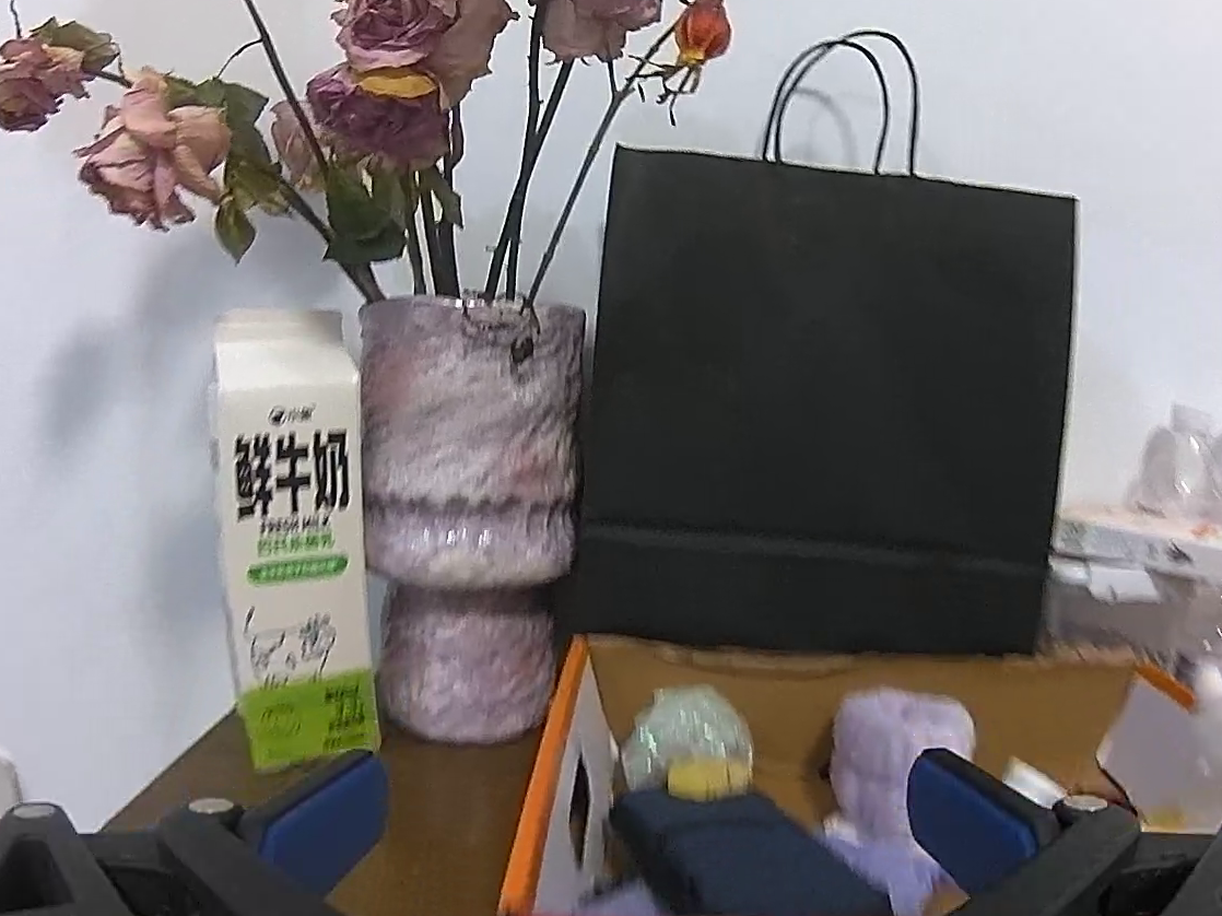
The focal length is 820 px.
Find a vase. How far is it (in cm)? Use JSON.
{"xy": [467, 386], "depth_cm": 38.1}
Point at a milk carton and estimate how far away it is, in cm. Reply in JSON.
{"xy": [284, 371], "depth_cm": 35.8}
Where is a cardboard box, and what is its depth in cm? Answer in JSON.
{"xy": [1049, 716], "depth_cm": 41.5}
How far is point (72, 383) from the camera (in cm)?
50.8
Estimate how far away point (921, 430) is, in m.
0.395
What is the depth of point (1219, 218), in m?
0.461
